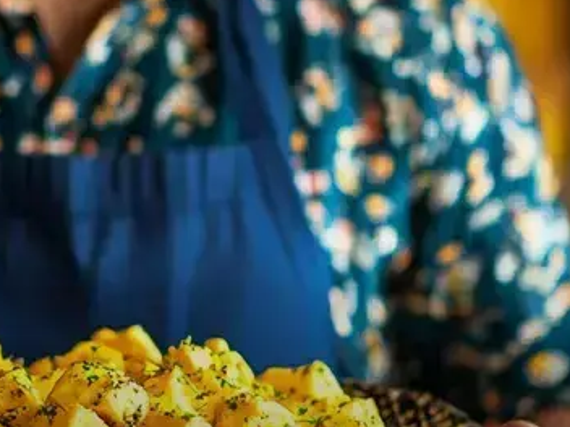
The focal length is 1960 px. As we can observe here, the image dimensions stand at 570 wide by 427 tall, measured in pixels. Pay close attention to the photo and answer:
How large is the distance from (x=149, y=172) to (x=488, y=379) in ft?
0.93

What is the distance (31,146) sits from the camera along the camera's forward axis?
140 centimetres

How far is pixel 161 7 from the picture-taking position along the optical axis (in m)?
1.45

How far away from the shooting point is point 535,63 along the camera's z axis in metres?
5.89

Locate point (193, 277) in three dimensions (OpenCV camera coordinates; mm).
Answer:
(-63, 44, 1358)

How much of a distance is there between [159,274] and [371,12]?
258 millimetres

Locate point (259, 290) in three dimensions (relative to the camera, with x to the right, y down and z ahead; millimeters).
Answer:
(-17, 53, 1357)

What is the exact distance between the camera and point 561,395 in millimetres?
1401

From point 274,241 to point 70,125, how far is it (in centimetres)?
17

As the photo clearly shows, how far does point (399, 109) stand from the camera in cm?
142

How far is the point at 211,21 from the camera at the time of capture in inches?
56.8

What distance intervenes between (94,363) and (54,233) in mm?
268

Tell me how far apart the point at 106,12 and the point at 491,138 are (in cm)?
29

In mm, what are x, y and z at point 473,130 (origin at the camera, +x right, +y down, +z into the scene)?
(133, -59, 1423)

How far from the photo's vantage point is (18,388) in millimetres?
1082

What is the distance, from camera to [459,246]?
142 cm

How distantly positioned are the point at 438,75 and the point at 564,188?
2.79m

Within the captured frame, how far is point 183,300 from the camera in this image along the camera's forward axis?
1350mm
